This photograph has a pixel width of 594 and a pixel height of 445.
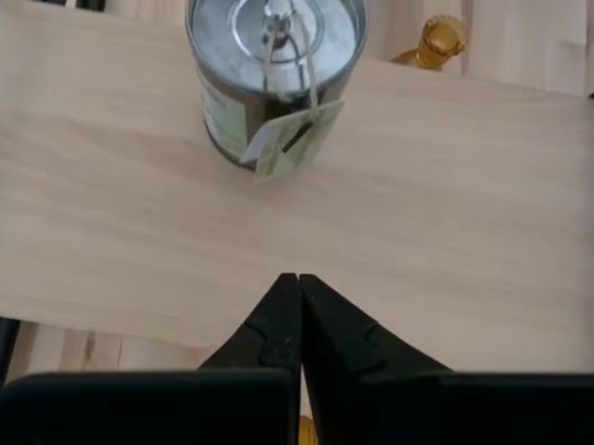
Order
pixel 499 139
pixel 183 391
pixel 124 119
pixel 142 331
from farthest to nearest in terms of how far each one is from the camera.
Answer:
1. pixel 499 139
2. pixel 124 119
3. pixel 142 331
4. pixel 183 391

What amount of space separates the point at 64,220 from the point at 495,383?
0.238 metres

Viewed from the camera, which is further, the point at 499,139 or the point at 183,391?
the point at 499,139

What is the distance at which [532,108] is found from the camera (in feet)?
0.896

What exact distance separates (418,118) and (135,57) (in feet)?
0.601

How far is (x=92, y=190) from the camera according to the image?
0.737 feet

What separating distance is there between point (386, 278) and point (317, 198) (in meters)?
0.062

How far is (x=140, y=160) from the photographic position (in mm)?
232

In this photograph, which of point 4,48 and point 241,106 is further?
point 4,48

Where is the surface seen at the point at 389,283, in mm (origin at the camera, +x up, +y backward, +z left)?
(-36, -237, -53)

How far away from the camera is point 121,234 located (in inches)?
8.75

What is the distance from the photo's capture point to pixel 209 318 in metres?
0.220

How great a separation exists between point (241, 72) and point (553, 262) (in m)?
0.217

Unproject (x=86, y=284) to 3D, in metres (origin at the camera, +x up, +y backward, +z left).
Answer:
(-0.035, -0.214, 0.118)

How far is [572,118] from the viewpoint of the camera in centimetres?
27.5

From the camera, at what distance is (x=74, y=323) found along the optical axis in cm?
20.9

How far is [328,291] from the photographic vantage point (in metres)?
0.093

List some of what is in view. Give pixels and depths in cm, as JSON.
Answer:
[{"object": "silver can", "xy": [277, 78], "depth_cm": 15.8}, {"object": "wooden shelf", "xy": [110, 210], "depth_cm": 22.4}]
